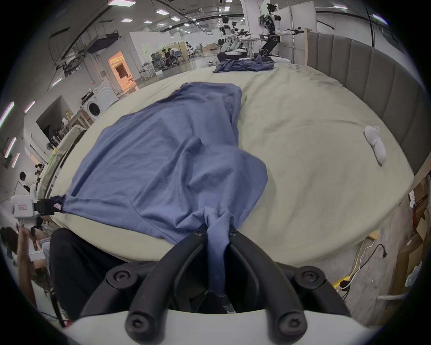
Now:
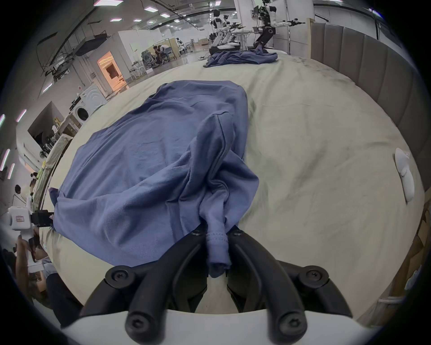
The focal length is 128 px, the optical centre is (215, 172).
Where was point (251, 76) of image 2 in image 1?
[249, 80]
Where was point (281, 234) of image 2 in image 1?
[255, 150]
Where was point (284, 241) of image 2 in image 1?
[257, 153]
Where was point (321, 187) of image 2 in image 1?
[282, 133]
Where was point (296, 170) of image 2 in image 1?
[266, 126]
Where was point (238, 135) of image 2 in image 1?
[234, 110]
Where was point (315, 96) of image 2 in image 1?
[293, 92]
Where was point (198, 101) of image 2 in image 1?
[211, 95]
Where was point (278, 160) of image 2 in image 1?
[256, 122]
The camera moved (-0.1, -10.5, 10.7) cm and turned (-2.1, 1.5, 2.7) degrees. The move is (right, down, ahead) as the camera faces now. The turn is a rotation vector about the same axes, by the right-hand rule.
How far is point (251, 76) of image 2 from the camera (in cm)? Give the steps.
In image 1: (249, 80)
Lens distortion: too large to triangulate
Depth ≈ 29.5 cm
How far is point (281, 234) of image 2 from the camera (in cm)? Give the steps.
In image 1: (255, 150)
Lens distortion: too large to triangulate
Depth ≈ 9.9 cm
